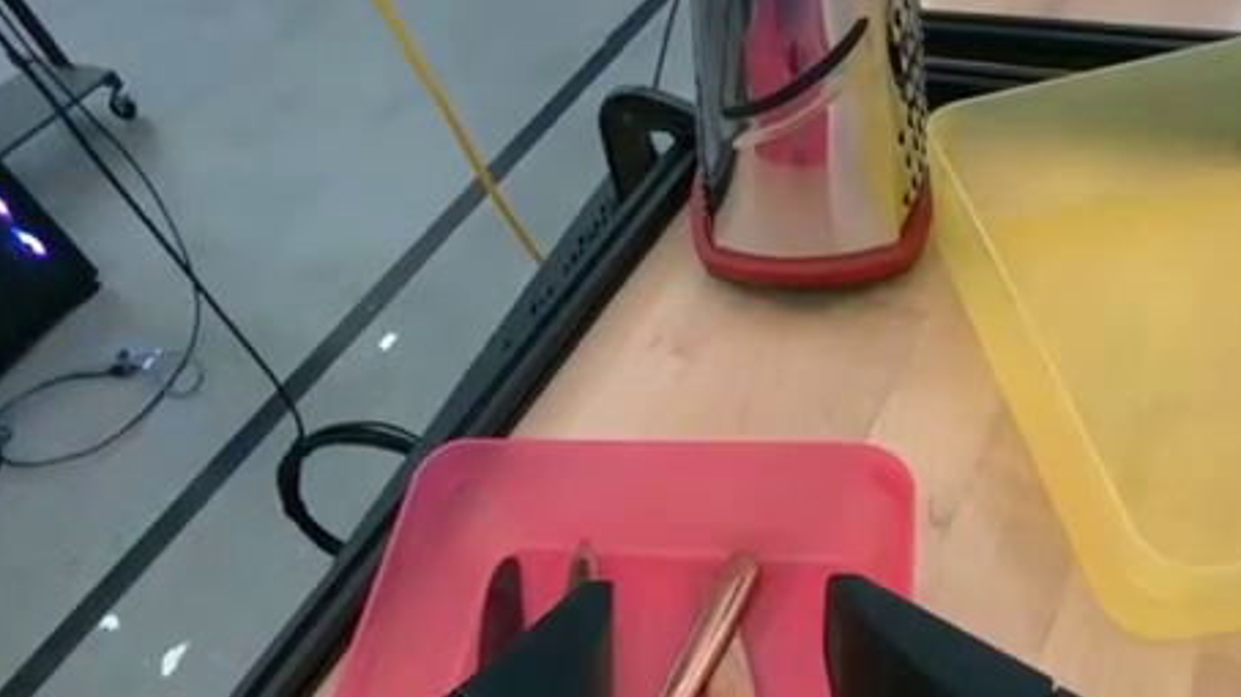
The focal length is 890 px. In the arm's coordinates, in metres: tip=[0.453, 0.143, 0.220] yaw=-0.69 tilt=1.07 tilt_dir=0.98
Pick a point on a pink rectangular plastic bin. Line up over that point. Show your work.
Pink rectangular plastic bin: pixel (457, 545)
Going straight down, the gripper lands: below the image
Offset right in the image: about -0.121 m
Offset up in the image: about 0.159 m
Image right, in the arm's axes = (cos(yaw), sin(yaw)) = (cos(-0.69), sin(-0.69)) = (0.771, -0.637)
Image up, in the arm's axes = (-sin(yaw), cos(yaw)) = (0.637, 0.771)
Move = offset right * image right + offset up * image up = -0.121 * (0.771, -0.637) + 0.159 * (0.637, 0.771) = (0.008, 0.200) m
Goal = tip + move = (0.453, 0.143) + (0.008, 0.200) = (0.461, 0.343) m
Distance to move = sqrt(0.008^2 + 0.200^2) = 0.200 m
Lined up before moving (within 0.02 m)? 0.200 >= 0.02, so no
